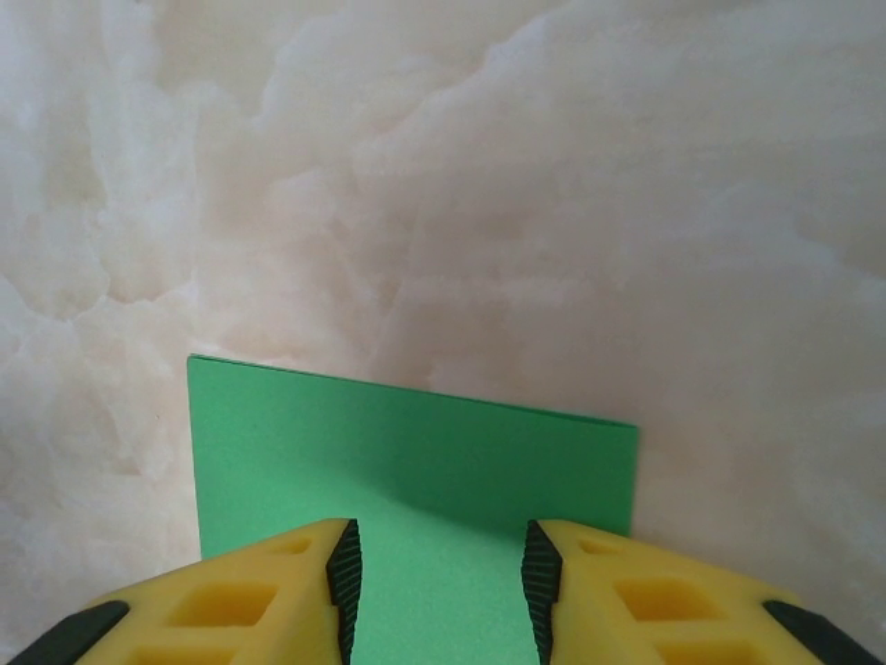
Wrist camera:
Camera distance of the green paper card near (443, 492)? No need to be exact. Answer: 4 inches
